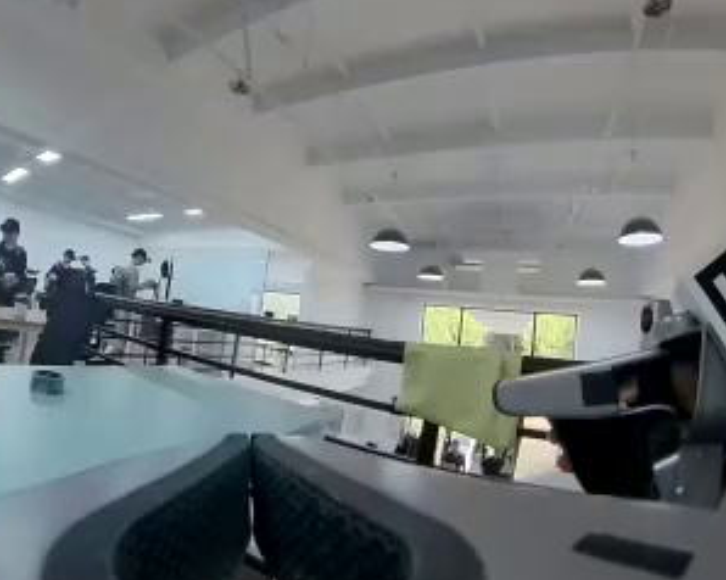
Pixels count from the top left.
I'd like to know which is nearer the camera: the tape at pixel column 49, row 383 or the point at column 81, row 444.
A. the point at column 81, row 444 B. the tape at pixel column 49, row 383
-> A
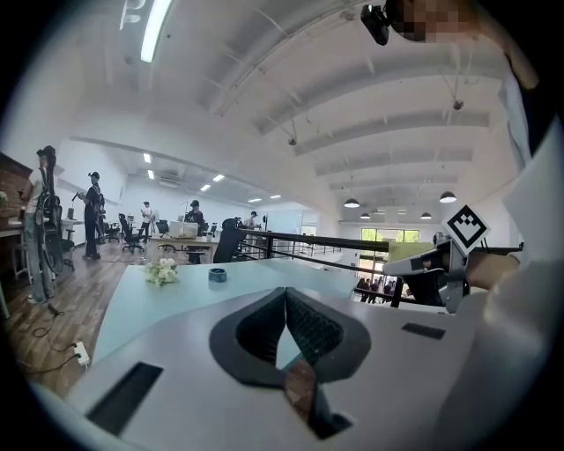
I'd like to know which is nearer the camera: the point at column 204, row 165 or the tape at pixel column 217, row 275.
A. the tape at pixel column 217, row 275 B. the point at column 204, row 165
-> A
